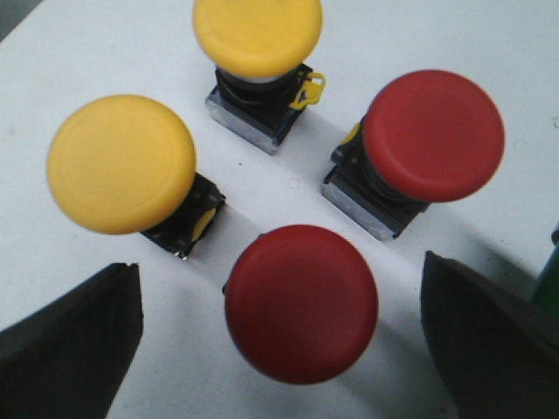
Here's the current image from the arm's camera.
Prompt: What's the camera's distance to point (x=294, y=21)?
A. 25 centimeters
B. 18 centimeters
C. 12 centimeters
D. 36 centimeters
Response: C.

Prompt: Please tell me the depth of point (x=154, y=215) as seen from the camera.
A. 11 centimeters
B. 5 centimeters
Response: A.

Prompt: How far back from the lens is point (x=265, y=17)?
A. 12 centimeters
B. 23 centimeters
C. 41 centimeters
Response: A.

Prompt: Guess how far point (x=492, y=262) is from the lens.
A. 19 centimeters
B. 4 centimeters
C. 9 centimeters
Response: A.

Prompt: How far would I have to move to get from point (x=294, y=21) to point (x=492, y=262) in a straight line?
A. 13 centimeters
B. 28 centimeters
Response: A.

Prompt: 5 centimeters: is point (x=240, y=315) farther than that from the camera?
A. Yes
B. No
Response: A.

